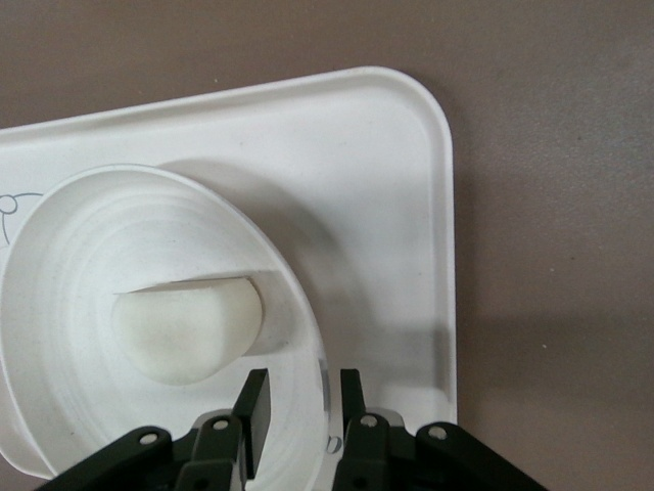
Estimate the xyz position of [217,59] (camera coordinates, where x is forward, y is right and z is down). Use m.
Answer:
(0.187, -0.054, -0.089)

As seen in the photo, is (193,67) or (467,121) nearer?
(467,121)

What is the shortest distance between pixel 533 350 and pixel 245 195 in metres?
0.144

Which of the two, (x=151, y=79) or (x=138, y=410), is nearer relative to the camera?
(x=151, y=79)

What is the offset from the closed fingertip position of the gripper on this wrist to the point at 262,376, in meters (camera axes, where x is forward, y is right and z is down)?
(-0.011, -0.015, -0.009)

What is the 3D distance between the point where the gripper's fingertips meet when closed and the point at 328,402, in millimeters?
16

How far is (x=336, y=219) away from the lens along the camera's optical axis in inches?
6.96

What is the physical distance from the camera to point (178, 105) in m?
0.189

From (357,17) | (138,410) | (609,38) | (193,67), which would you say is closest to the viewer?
(609,38)

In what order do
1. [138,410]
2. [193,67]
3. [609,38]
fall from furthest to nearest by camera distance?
[138,410] → [193,67] → [609,38]

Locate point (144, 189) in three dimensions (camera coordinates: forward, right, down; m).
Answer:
(0.182, -0.086, -0.027)

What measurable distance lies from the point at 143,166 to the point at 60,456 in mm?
170

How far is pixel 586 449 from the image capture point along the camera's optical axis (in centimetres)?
16.2

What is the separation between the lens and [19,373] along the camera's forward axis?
0.701 feet

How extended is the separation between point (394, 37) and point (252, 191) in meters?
0.091

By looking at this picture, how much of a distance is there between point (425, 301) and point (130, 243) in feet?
0.481

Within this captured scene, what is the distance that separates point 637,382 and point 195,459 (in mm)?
162

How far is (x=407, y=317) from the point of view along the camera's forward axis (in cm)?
17.3

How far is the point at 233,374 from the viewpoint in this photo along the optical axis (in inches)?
7.79

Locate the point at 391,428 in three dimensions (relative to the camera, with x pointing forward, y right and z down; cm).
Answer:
(11.7, 1.9, 5.4)

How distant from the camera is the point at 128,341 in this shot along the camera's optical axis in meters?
0.163

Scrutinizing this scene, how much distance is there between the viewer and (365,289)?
6.98 inches

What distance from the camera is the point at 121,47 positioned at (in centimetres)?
20.3

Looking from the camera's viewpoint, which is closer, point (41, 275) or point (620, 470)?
point (620, 470)

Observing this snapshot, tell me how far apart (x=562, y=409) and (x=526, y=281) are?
0.056 m

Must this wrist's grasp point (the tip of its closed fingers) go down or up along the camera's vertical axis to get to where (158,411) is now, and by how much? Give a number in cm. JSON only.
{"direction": "down", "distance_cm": 3.2}

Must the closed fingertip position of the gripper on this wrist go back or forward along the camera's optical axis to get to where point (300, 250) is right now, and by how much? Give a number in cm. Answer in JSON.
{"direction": "forward", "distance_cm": 2.1}
